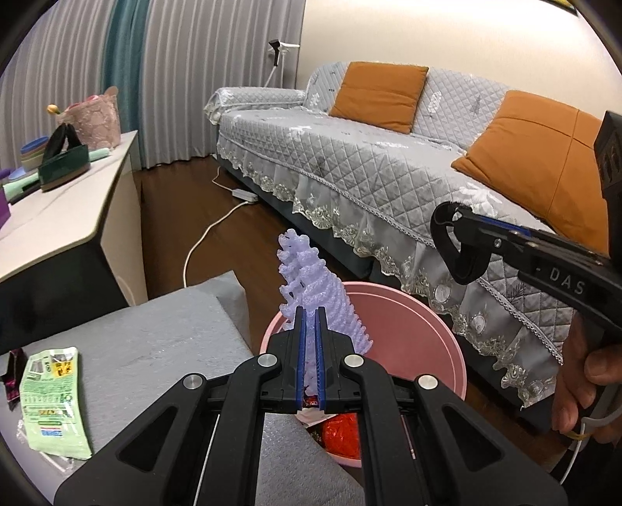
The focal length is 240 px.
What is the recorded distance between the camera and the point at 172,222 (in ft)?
3.088

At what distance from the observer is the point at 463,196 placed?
14.48 inches

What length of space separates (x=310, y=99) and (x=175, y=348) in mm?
1790

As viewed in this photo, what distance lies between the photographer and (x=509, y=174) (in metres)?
0.341

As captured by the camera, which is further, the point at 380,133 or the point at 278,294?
the point at 380,133

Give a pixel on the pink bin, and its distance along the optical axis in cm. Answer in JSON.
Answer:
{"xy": [420, 311], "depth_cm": 31.3}

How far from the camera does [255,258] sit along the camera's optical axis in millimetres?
803

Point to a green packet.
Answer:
[52, 401]

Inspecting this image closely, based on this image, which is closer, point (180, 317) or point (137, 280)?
point (180, 317)

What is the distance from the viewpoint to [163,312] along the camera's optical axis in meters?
0.217

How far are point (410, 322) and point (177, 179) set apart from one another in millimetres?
1615

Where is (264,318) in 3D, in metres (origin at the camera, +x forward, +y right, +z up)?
(0.608, -0.123, -0.170)

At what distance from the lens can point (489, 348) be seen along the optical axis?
1.216 ft

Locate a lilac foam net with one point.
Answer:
(311, 280)

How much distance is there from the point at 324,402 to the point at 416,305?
11.59 inches

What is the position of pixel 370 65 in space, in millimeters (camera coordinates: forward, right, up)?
(980, 323, 1026)

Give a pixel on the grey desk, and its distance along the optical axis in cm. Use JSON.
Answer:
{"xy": [135, 343], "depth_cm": 17.9}

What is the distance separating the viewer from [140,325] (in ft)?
0.642

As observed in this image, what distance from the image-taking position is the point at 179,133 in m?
1.576

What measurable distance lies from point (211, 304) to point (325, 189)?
50.7 cm

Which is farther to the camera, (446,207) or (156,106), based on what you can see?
(156,106)
